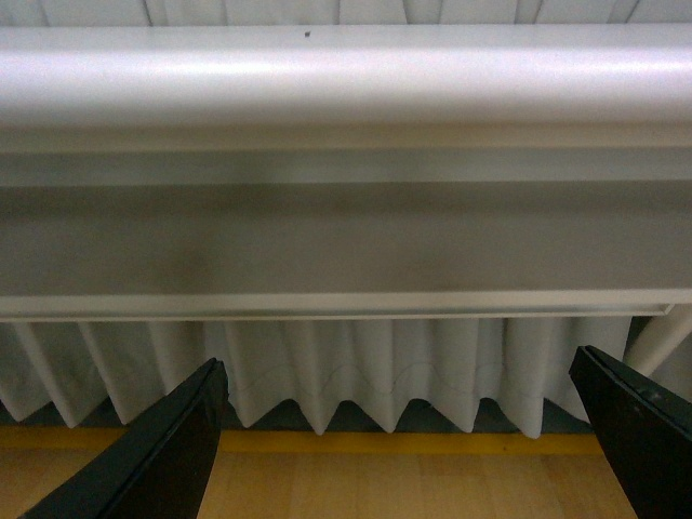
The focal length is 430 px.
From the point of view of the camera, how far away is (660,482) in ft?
0.245

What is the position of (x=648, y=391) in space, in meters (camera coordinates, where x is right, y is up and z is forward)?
(0.055, -0.023, 0.078)

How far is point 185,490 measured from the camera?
79 millimetres

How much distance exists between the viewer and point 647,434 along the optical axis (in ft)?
0.254

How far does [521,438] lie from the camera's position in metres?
0.798

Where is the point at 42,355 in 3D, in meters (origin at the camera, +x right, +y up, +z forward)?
(-0.544, -0.162, 0.763)

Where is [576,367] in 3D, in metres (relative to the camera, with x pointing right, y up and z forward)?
(0.054, -0.024, 0.100)

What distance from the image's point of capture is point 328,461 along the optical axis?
2.569 feet

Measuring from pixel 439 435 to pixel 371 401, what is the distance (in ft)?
0.469

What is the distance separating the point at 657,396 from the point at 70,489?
3.86 inches

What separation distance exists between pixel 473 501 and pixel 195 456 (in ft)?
2.600

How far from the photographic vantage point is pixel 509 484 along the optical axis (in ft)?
2.466

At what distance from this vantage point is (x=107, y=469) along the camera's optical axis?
66 millimetres

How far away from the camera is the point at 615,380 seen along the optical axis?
0.084m

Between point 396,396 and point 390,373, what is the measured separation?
0.061 meters

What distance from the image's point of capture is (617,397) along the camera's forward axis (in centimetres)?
8.3
